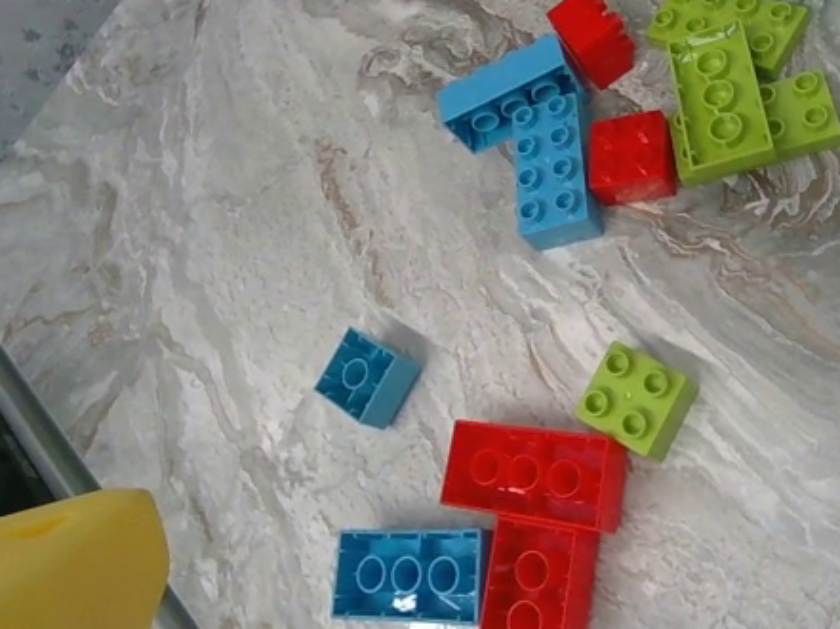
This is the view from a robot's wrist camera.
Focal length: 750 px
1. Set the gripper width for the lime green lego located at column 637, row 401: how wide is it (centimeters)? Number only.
3.4
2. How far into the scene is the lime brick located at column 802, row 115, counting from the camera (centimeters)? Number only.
28.4
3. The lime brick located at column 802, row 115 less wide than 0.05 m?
Yes
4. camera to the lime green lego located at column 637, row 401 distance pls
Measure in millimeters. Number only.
264
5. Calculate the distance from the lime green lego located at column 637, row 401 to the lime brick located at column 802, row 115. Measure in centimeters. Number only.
12.6
